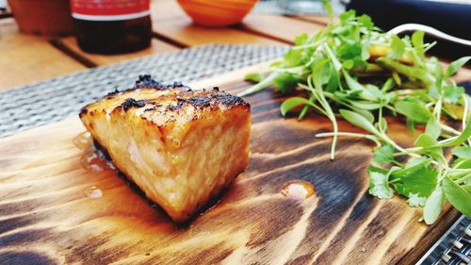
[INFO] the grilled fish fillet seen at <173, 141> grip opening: 4.7 centimeters
